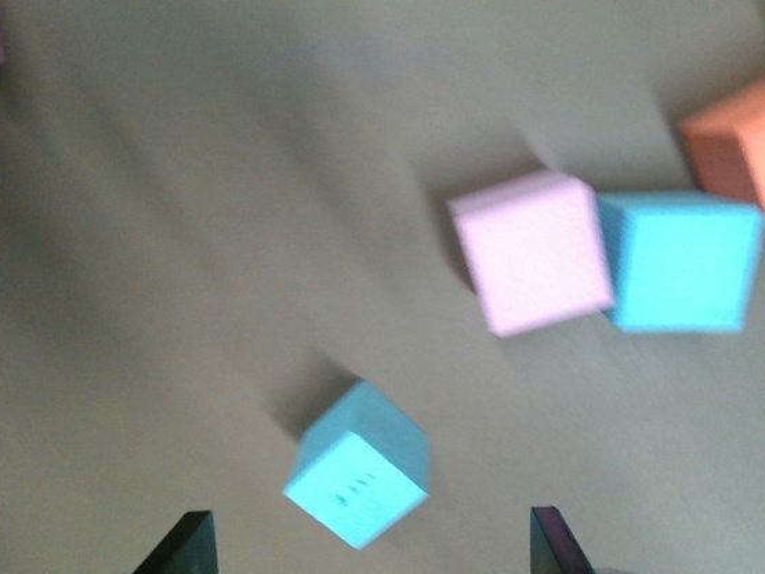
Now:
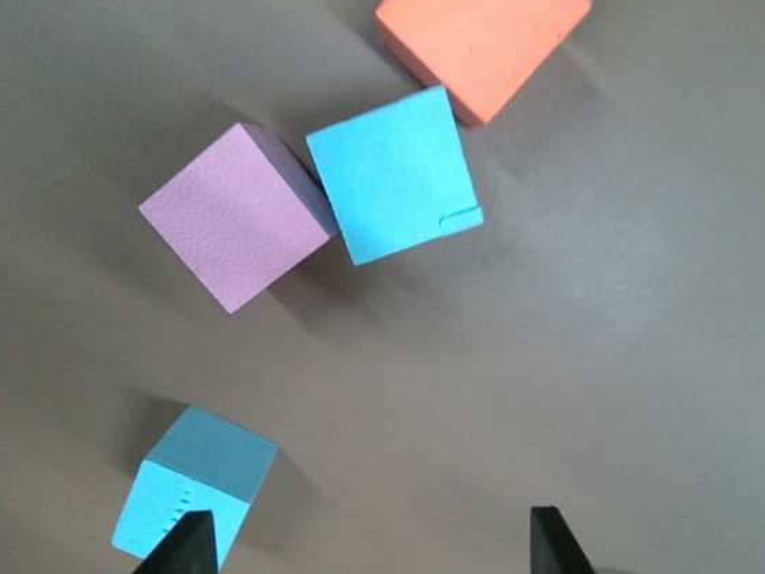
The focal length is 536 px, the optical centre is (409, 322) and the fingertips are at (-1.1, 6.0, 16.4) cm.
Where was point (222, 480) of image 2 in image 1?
[403, 464]
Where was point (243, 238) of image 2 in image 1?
[537, 275]
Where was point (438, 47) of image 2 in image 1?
out of view
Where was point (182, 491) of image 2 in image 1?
[371, 467]
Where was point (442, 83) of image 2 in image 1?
[761, 205]
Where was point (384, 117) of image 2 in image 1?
[701, 220]
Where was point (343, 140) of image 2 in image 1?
[662, 226]
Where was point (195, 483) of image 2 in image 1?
[386, 462]
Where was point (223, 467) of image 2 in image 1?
[400, 451]
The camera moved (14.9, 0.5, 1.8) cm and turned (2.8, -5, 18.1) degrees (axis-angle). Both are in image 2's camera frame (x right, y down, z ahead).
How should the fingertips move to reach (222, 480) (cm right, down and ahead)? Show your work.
Match in image 1: (403, 464)
Lens distortion: small
Without the rotation = (403, 464) rotated by (-2.8, 5, -18.1) degrees = (499, 480)
Parallax in x = 499 - 222 = 277 px
Pixels from centre = 499 - 409 = 90 px
Depth = (focal length · move right - pixels from centre · move ahead) / parallax = (536 · 14.9 - 90 · 1.8) / 277 = (7986.4 - 162) / 277 = 7824.4 / 277 = 28.2 cm
Right of the camera = (x - centre x) · depth / focal length = (222 - 409) · 28.2 / 536 = -9.8 cm
Down from the camera = (y - centre y) · depth / focal length = (480 - 322) · 28.2 / 536 = 8.3 cm
From the fingertips = (right, down, depth) - fingertips = (-9.8, 8.3, 28.2) - (-1.1, 6.0, 16.4) = (-8.7, 2.3, 11.8) cm
Between the fingers? no
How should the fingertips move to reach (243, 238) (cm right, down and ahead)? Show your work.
Match in image 1: (537, 275)
Lens distortion: small
Without the rotation = (537, 275) rotated by (-2.8, 5, -18.1) degrees = (569, 255)
Parallax in x = 569 - 243 = 326 px
Pixels from centre = 569 - 409 = 160 px
Depth = (focal length · move right - pixels from centre · move ahead) / parallax = (536 · 14.9 - 160 · 1.8) / 326 = (7986.4 - 288) / 326 = 7698.4 / 326 = 23.6 cm
Right of the camera = (x - centre x) · depth / focal length = (243 - 409) · 23.6 / 536 = -7.3 cm
Down from the camera = (y - centre y) · depth / focal length = (238 - 322) · 23.6 / 536 = -3.7 cm
From the fingertips = (right, down, depth) - fingertips = (-7.3, -3.7, 23.6) - (-1.1, 6.0, 16.4) = (-6.2, -9.7, 7.2) cm
Between the fingers? no
